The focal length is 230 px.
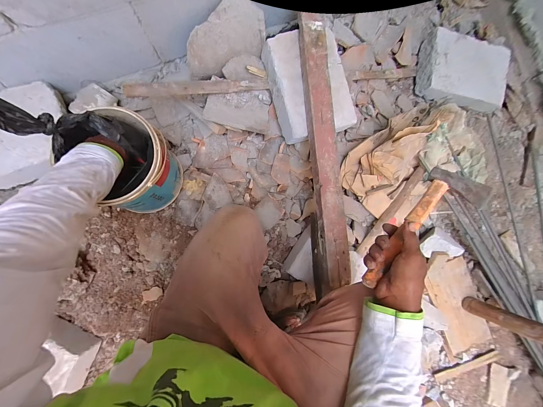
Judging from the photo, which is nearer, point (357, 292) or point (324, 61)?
point (357, 292)

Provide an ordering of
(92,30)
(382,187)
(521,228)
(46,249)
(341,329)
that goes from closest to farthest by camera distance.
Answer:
1. (46,249)
2. (341,329)
3. (92,30)
4. (382,187)
5. (521,228)

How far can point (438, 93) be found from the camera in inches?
31.70

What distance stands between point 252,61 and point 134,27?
0.284 meters

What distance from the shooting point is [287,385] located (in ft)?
1.224

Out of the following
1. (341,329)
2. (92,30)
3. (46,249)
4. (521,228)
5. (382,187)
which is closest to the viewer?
(46,249)

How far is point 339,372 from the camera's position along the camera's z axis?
0.358 meters

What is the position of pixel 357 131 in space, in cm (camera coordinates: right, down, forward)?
(28.3, -23.9, 77.5)

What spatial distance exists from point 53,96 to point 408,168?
1028mm

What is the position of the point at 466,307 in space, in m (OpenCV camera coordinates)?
(0.708, 0.379, 0.848)

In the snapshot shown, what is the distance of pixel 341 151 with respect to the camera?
743mm

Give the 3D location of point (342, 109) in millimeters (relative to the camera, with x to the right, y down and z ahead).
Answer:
(196, -259, 645)

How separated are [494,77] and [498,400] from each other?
3.997 ft

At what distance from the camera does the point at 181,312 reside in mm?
409

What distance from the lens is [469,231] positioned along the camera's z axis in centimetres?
81.3

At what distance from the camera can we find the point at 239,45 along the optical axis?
2.013 feet

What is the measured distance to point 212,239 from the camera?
47.9 cm

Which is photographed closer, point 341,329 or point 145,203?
point 341,329

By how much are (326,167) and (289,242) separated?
26.6 centimetres

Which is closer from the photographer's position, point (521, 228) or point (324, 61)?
point (324, 61)

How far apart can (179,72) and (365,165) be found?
0.635m

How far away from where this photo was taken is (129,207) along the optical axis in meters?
0.596

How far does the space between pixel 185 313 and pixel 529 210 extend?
1.338 meters
